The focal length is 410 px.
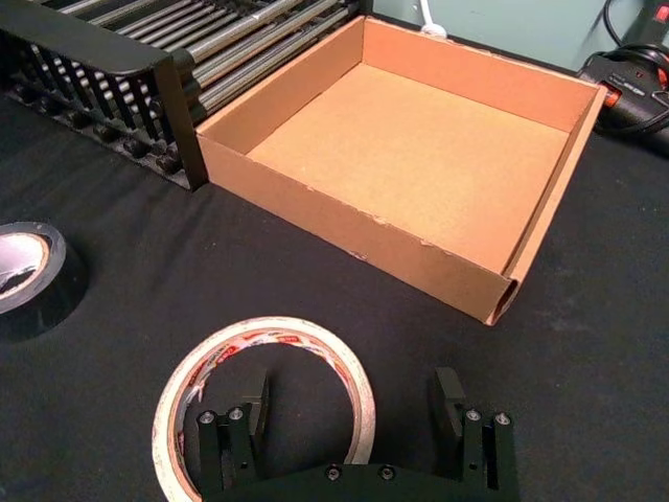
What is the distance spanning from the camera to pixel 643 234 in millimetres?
249

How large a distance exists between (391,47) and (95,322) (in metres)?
0.31

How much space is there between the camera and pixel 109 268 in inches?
9.04

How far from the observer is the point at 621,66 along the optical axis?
292 millimetres

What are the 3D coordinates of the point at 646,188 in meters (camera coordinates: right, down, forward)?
(0.208, -0.046, 0.274)

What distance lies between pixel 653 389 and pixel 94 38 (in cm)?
32.8

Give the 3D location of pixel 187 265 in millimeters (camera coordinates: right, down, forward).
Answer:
(-84, 4, 231)

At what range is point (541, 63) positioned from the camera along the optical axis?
381mm

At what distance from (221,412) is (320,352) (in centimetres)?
5.2

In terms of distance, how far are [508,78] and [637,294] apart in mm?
183

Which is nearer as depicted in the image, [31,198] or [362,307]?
[362,307]

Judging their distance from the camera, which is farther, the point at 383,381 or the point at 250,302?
the point at 250,302

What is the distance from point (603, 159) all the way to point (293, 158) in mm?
222

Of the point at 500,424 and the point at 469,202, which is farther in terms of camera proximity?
the point at 469,202

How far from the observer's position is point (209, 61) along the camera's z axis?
9.72 inches

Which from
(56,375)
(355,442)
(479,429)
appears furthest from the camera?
(56,375)

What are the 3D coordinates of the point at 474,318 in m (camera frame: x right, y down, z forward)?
(0.071, 0.032, 0.212)

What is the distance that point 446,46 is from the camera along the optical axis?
323mm

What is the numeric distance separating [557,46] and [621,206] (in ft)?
0.64

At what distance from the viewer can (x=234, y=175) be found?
0.25 metres

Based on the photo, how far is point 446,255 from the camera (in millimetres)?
191

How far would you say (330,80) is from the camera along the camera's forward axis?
0.34m

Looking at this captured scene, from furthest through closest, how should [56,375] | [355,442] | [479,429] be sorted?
[56,375]
[355,442]
[479,429]
